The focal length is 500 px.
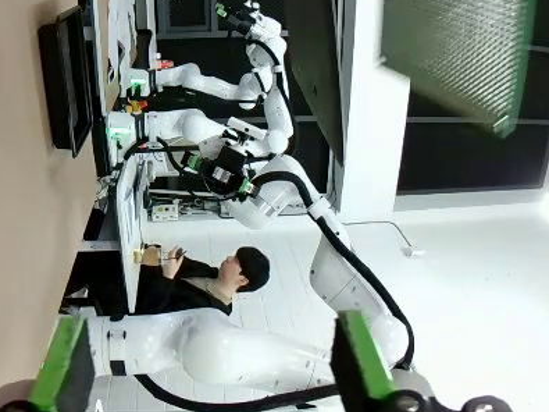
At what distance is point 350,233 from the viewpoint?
5.203m

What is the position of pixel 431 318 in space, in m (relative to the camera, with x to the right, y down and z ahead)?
(1.347, 0.946, 4.082)

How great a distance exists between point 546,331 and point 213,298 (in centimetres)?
319.1

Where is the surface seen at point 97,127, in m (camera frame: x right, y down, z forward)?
(-0.603, -0.270, 1.640)

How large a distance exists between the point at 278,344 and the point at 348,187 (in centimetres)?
445.9

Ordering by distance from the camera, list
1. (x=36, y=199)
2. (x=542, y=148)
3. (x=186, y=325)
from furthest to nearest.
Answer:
(x=542, y=148), (x=186, y=325), (x=36, y=199)

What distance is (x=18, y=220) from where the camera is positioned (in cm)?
46.7

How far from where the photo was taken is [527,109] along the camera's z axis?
5448 millimetres

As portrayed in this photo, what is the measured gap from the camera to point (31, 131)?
1.702 feet

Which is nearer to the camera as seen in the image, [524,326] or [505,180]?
[524,326]

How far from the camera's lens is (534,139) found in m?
5.657

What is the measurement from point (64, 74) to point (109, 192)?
4.210 feet

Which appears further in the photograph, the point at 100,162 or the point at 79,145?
the point at 100,162

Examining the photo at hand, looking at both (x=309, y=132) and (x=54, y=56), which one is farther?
(x=309, y=132)

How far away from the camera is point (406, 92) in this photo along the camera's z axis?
15.952 feet

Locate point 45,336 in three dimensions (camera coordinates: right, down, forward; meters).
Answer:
(-0.265, 0.155, 0.533)

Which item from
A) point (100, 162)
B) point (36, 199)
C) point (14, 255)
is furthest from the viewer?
point (100, 162)

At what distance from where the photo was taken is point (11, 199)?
452mm

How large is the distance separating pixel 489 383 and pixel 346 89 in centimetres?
295.0

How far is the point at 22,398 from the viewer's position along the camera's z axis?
97 millimetres

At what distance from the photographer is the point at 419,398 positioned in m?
0.106

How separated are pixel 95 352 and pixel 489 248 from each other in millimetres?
4913

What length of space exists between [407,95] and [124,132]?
3.706m
